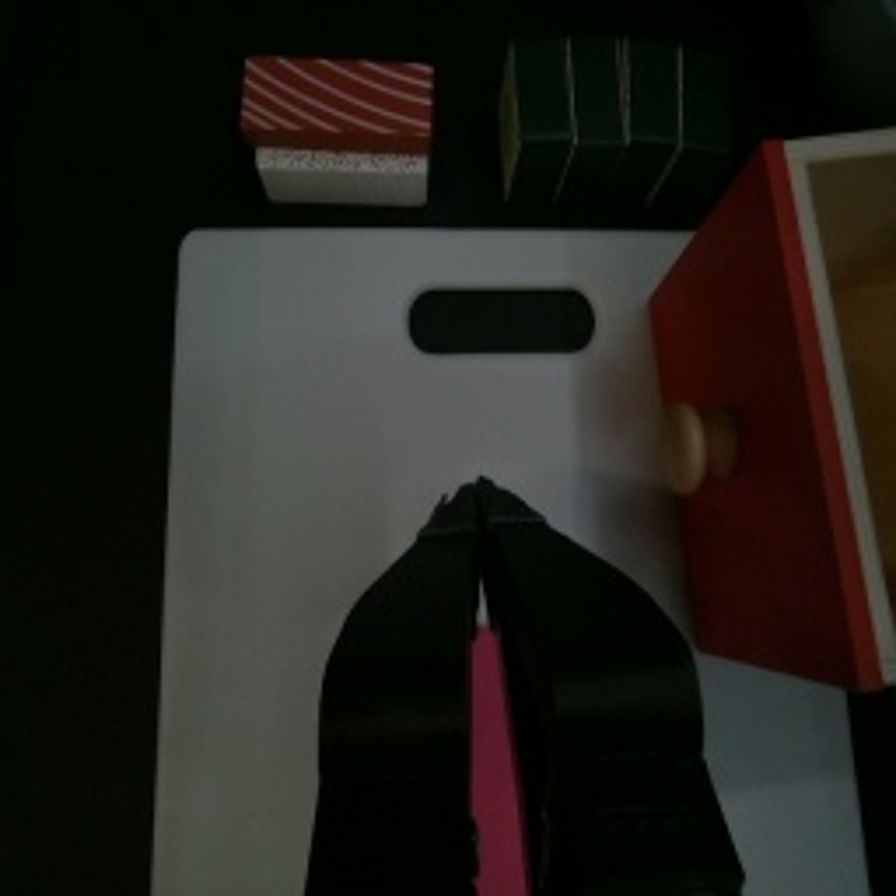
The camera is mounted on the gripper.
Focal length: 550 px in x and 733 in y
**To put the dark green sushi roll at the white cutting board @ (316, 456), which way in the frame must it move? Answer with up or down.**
down

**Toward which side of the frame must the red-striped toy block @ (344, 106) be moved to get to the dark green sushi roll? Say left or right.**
right

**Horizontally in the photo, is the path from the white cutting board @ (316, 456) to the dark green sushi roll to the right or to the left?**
right

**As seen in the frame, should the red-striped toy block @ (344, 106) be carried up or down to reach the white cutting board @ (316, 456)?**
down

